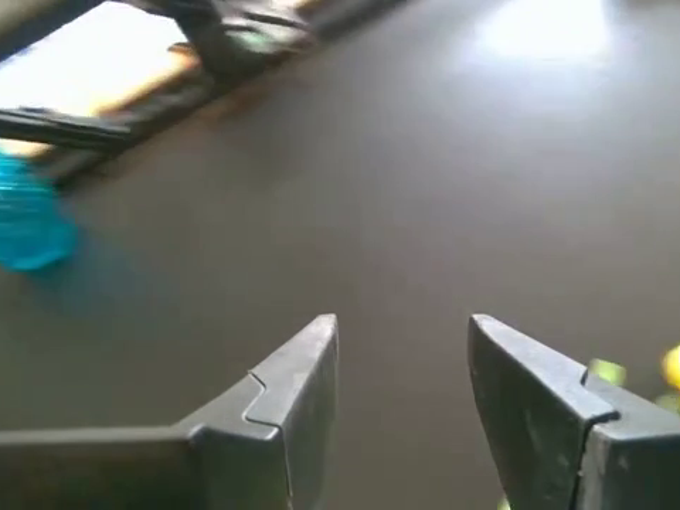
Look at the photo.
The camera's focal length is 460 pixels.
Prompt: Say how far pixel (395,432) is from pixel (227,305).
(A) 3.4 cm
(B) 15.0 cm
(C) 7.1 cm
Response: B

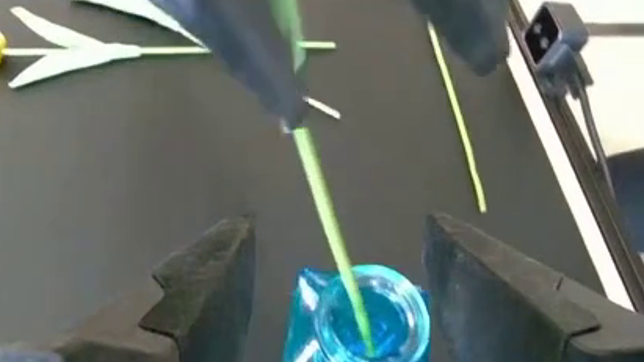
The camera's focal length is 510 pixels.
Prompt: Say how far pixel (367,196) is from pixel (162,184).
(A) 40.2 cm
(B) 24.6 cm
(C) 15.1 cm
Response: C

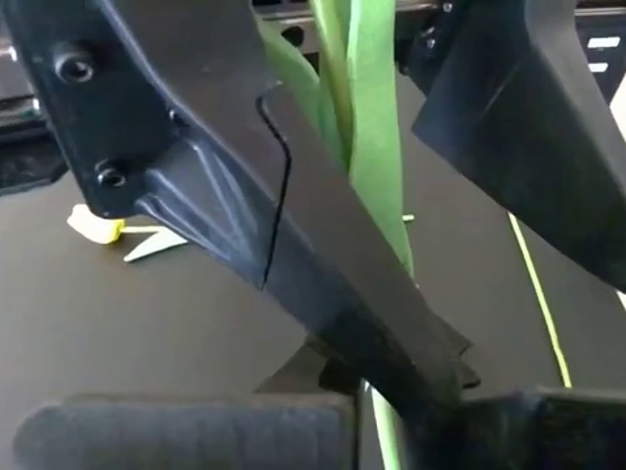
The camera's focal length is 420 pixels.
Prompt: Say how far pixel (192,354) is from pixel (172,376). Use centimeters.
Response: 2.1 cm

